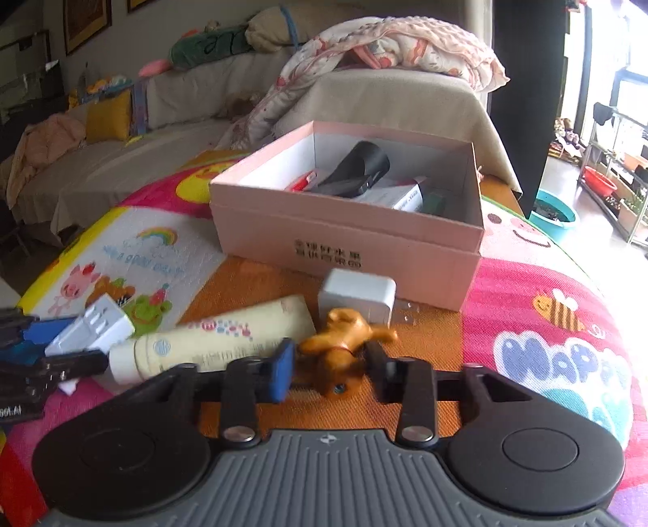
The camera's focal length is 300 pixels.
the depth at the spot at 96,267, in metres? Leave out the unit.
0.241
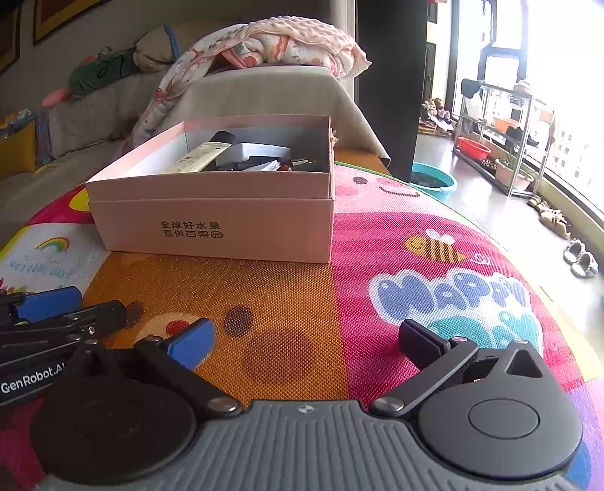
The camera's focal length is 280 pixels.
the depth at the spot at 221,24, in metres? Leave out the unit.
0.774
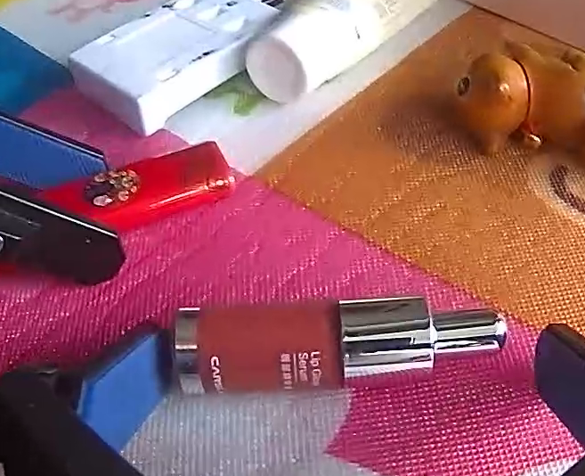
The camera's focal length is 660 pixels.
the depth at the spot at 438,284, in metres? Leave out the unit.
0.176
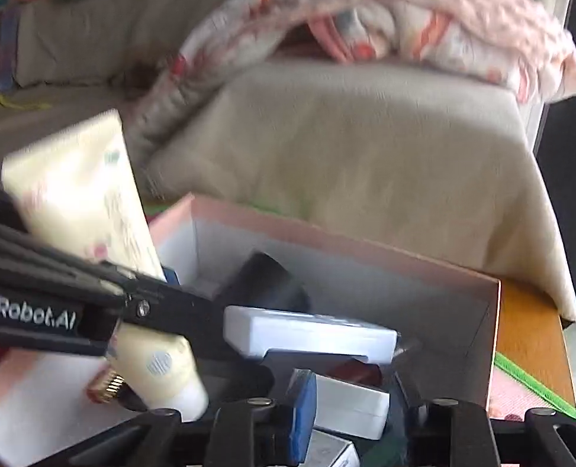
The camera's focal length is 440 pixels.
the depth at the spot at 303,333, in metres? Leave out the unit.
0.208
